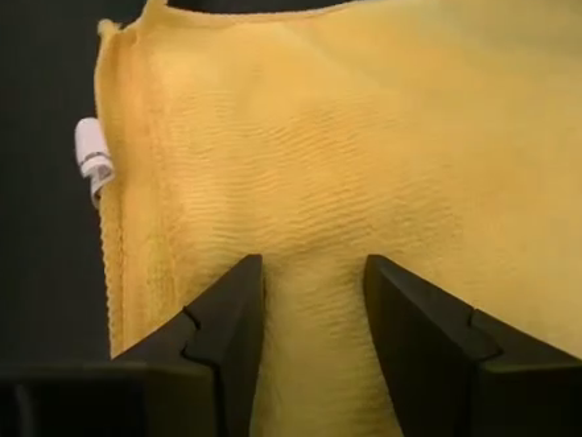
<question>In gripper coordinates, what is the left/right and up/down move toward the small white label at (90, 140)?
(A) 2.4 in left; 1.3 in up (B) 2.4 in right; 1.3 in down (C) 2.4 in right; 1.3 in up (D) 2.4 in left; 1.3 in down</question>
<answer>A</answer>
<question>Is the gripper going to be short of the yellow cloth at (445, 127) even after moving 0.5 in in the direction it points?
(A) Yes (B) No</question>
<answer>A</answer>
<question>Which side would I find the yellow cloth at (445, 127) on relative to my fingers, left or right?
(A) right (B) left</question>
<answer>A</answer>
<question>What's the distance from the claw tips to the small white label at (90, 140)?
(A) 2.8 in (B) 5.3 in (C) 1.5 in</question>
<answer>A</answer>
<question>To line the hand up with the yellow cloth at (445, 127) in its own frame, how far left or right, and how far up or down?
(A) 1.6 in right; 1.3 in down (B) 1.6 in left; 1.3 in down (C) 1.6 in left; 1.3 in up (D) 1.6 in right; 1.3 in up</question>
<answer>D</answer>
